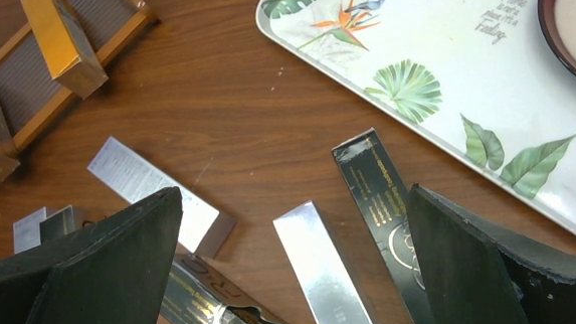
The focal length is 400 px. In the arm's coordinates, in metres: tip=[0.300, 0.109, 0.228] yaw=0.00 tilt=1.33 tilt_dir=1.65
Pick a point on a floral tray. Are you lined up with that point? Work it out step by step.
Floral tray: pixel (427, 30)
Where the gripper would land if it went straight down: (373, 273)
Offset right in the picture ≈ 0.075 m
Offset up in the picture ≈ 0.229 m
Picture right, in the arm's axes = (cos(yaw), sin(yaw)) = (cos(0.00), sin(0.00)) = (1.000, 0.000)
Picture up, in the arm's axes = (-sin(yaw), cos(yaw)) = (0.000, 1.000)
Move = offset right × picture right + offset up × picture up = 0.075 × (1.000, 0.000) + 0.229 × (0.000, 1.000) = (0.075, 0.229) m
Target = tip + move = (0.300, 0.109) + (0.075, 0.229) = (0.375, 0.338) m
Distance to move = √(0.075² + 0.229²) = 0.241 m
Lined up (within 0.02 m)? 0.241 ≥ 0.02, so no
